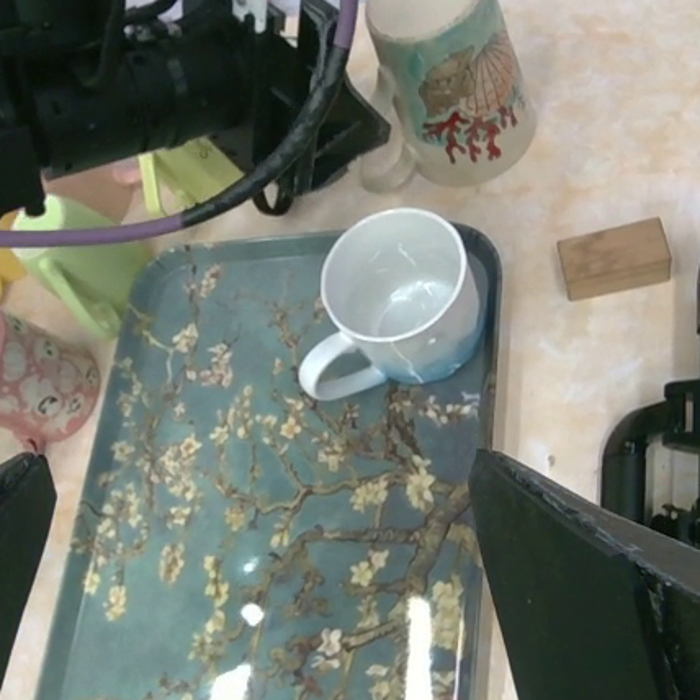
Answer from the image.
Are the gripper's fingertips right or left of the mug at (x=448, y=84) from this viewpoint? left
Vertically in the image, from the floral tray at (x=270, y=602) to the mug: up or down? up
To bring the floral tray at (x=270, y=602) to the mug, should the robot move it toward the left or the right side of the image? right
